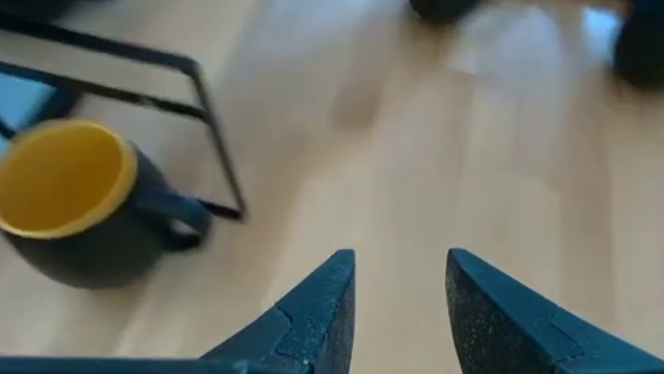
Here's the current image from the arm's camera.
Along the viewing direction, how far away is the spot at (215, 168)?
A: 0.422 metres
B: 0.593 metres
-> A: 0.422 metres
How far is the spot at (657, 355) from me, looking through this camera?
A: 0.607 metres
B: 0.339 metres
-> B: 0.339 metres
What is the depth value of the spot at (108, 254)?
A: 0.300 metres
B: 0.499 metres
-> A: 0.300 metres
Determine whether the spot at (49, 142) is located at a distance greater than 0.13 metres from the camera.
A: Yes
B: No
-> A: Yes
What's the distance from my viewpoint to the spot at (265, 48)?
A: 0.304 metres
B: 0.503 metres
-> B: 0.503 metres
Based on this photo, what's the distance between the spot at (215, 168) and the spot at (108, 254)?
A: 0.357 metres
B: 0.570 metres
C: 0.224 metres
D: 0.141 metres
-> D: 0.141 metres
